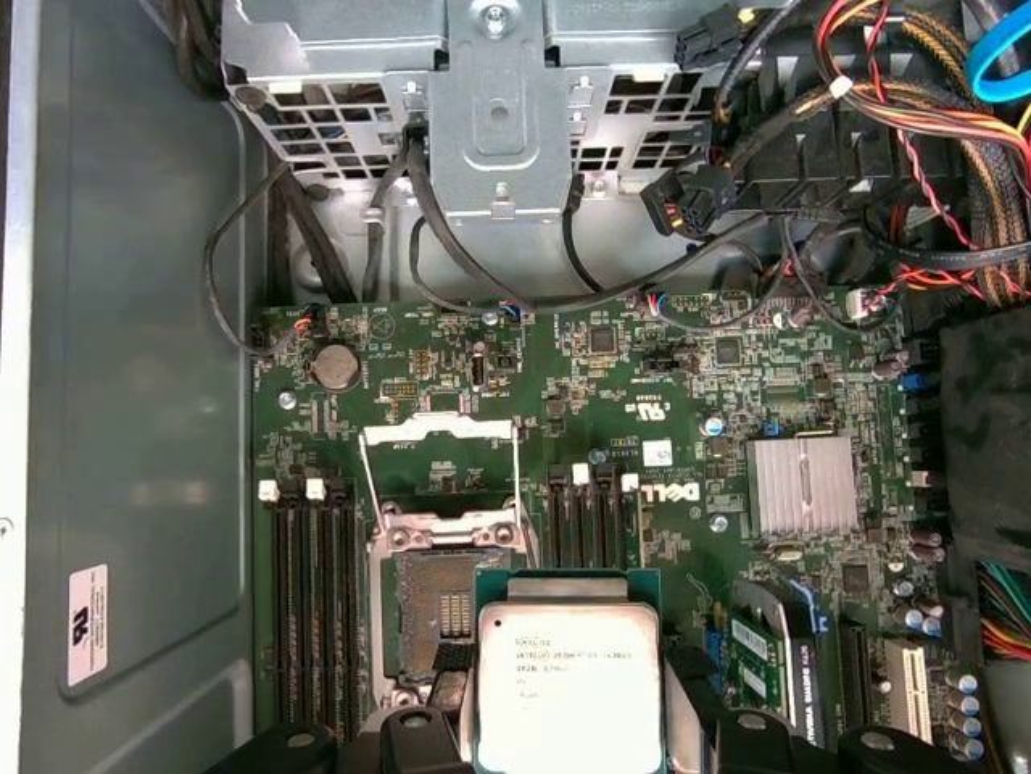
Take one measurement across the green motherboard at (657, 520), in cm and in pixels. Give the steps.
Real size ≈ 30.1 cm
Endpoints: (255, 520), (914, 520)
Size in pixels = 914 - 255 = 659 px
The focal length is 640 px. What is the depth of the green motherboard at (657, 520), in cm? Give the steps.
Distance from the camera = focal length * real size / size in pixels = 640 * 30.1 / 659 = 29.2 cm
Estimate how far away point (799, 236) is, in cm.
29.2
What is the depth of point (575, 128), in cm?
26.7
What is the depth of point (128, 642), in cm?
19.6
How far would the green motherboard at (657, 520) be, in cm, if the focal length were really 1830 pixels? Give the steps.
Distance from the camera = focal length * real size / size in pixels = 1830 * 30.1 / 659 = 83.6 cm
